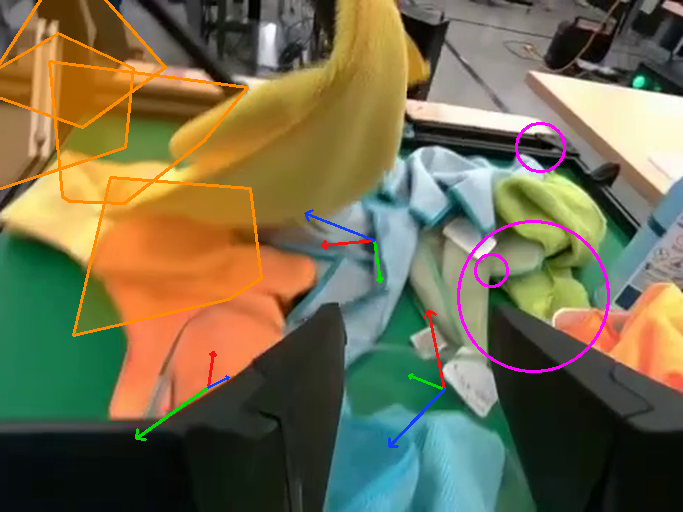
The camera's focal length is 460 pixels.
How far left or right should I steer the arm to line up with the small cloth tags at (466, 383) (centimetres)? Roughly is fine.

7 centimeters to the right

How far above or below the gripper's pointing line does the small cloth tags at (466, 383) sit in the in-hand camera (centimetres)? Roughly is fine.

18 centimeters down

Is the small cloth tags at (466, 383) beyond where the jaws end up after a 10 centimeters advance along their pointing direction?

yep

